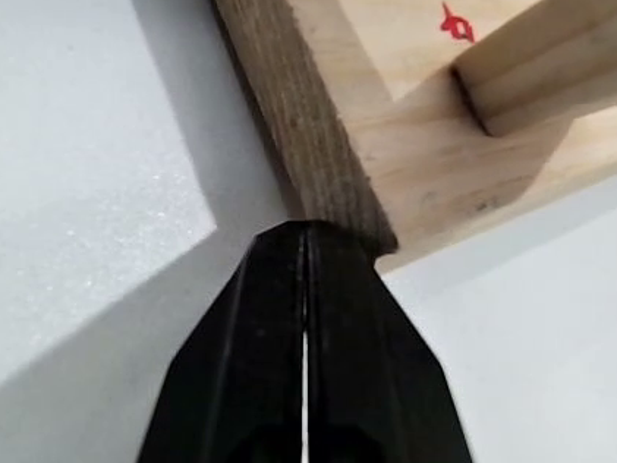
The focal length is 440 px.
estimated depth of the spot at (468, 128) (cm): 9.9
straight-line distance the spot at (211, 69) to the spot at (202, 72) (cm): 0.3
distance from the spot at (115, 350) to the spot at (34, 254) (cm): 2.4
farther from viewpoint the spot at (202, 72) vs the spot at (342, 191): spot at (202, 72)
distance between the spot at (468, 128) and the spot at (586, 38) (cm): 2.8
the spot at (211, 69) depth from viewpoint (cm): 11.2
